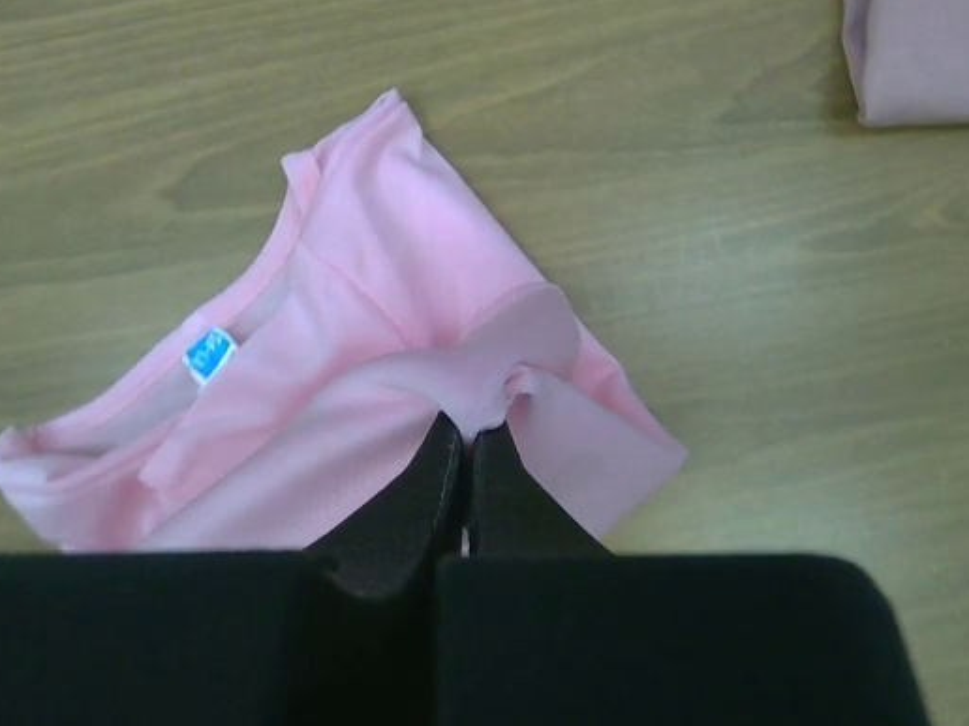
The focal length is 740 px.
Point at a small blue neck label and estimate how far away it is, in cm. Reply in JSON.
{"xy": [216, 347], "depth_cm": 31.2}
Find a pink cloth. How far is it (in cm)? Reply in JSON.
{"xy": [391, 306], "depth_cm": 29.7}
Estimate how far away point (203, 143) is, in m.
0.320
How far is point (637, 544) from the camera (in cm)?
31.0
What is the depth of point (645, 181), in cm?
30.9
